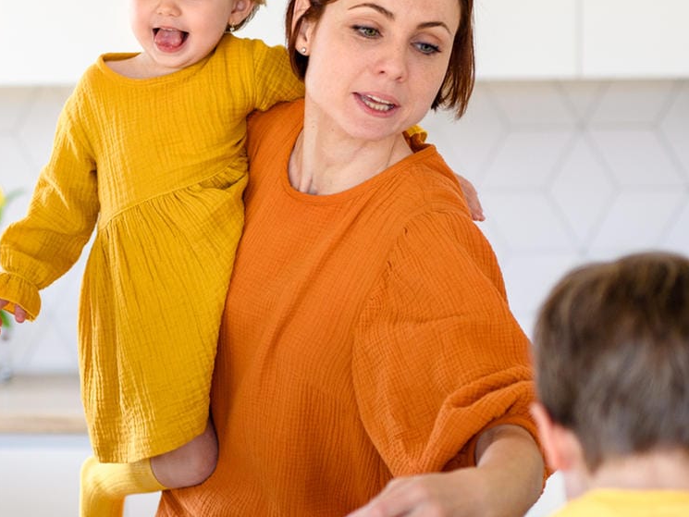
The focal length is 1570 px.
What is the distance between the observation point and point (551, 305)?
1.14m

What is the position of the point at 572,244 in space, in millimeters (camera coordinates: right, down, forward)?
(495, -29, 3423)

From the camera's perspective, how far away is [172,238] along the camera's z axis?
183 cm

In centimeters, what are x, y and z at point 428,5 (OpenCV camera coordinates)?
(9, -27, 171)

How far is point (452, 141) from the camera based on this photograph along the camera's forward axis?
342 cm

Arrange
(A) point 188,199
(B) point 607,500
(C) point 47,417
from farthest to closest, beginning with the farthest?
(C) point 47,417 → (A) point 188,199 → (B) point 607,500

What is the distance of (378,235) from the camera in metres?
1.71

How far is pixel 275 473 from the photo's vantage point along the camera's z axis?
1767mm

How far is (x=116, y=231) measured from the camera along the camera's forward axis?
1877mm

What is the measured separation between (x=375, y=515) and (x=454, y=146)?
7.20 feet

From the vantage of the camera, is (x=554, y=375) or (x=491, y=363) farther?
(x=491, y=363)

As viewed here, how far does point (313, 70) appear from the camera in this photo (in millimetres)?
1772

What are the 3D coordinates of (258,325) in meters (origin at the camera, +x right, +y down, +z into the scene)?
(-0.10, 0.08, 1.77)

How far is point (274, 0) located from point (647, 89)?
34.7 inches

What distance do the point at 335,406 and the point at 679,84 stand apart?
1.90 metres

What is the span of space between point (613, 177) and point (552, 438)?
7.64 feet

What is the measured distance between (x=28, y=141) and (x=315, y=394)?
195 cm

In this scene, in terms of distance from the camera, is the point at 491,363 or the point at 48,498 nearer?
the point at 491,363

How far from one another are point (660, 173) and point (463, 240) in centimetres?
182

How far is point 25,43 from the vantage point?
3.06m

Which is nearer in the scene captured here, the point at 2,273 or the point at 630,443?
the point at 630,443

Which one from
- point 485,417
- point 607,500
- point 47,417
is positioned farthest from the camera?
point 47,417

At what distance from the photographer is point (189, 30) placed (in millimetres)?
1908
